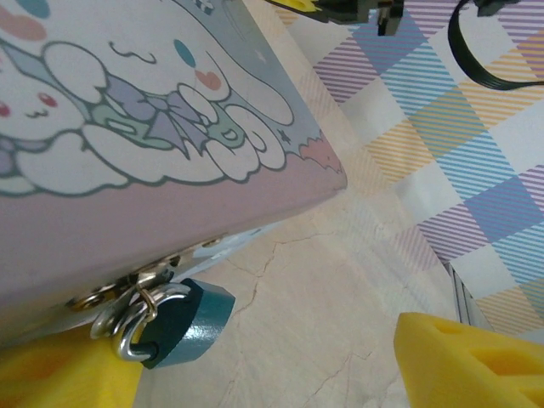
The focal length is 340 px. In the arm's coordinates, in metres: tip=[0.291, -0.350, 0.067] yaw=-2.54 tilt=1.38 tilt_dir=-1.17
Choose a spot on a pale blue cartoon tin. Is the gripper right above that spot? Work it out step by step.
Pale blue cartoon tin: at (144, 127)
Going straight down, the gripper lands at: (166, 378)
Error right in the image ≈ -0.057 m
Error up in the image ≈ 0.016 m
Image right, in the arm's axes = (cos(yaw), sin(yaw)) = (cos(-2.54), sin(-2.54)) = (-0.824, -0.566)
Image up, in the arm's axes = (-sin(yaw), cos(yaw)) = (0.566, -0.824)
Move = error right · image right + error up · image up = -0.057 · (-0.824, -0.566) + 0.016 · (0.566, -0.824) = (0.056, 0.019) m
New position = tip + move = (0.291, -0.350) + (0.056, 0.019) = (0.347, -0.331) m
Length of the move = √(0.056² + 0.019²) = 0.059 m
Lined up (within 0.02 m)? 0.059 ≥ 0.02, so no
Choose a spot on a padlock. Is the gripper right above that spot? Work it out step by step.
Padlock: at (183, 327)
Going straight down, the gripper lands at: (166, 378)
Error right in the image ≈ -0.021 m, after correcting for the viewing angle (in raw pixels, the point is right of the landing spot)
Error up in the image ≈ -0.002 m
Image right, in the arm's axes = (cos(yaw), sin(yaw)) = (cos(-2.54), sin(-2.54)) = (-0.824, -0.566)
Image up, in the arm's axes = (-sin(yaw), cos(yaw)) = (0.566, -0.824)
Move = error right · image right + error up · image up = -0.021 · (-0.824, -0.566) + (-0.002) · (0.566, -0.824) = (0.016, 0.014) m
New position = tip + move = (0.291, -0.350) + (0.016, 0.014) = (0.307, -0.336) m
Length of the move = √(0.016² + 0.014²) = 0.021 m
Lined up (within 0.02 m)? 0.021 ≥ 0.02, so no
